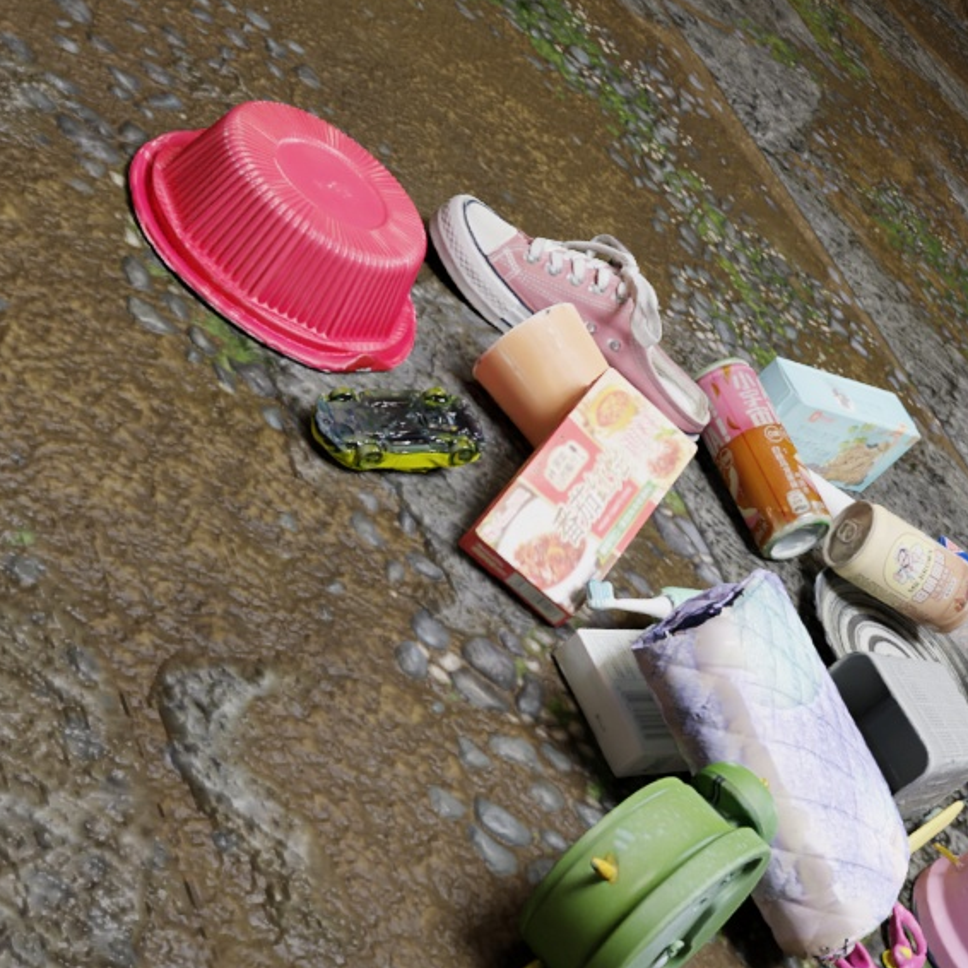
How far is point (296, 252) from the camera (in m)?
0.895
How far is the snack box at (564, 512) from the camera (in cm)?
92.2
